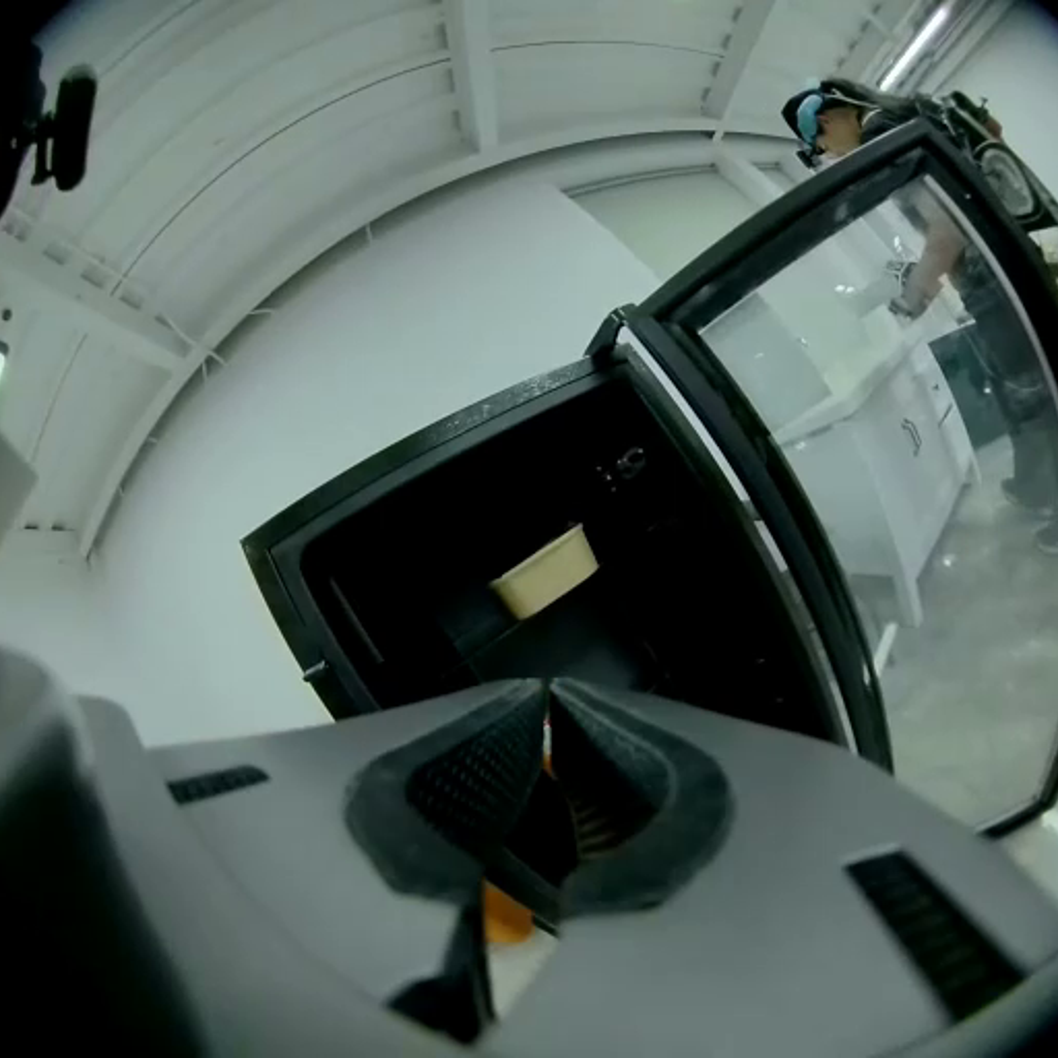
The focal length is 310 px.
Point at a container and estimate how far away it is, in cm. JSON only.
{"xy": [548, 575], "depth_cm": 28.5}
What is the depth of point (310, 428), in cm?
104.4
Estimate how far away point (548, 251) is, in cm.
113.3
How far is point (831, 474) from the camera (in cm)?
20.7
